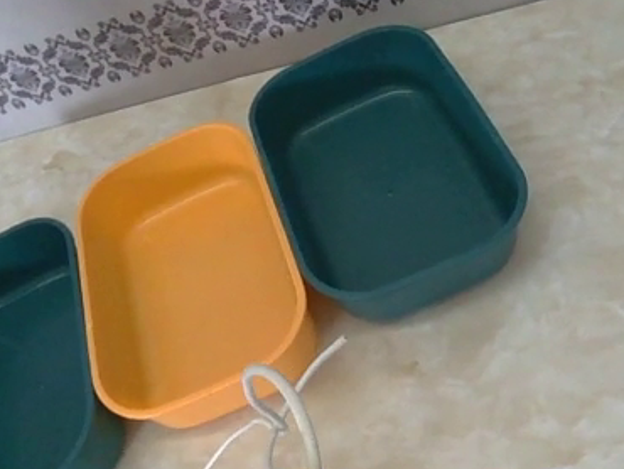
Query: what's the real distance pixel (90, 157) to pixel (272, 0)
(1) 25.1 centimeters (2) 12.6 centimeters (3) 99.6 centimeters (4) 50.0 centimeters
Result: (1) 25.1 centimeters
Query: Please tell me whether pixel (243, 203) or pixel (361, 270) is farther from the camera.
(1) pixel (243, 203) (2) pixel (361, 270)
Result: (1) pixel (243, 203)
Query: Does the camera see pixel (90, 157) at a greater distance than pixel (172, 341)?
(1) No (2) Yes
Result: (2) Yes
Query: distance camera pixel (139, 274)
(1) 139.5 centimeters (2) 216.3 centimeters (3) 58.0 centimeters (4) 90.0 centimeters
Result: (3) 58.0 centimeters
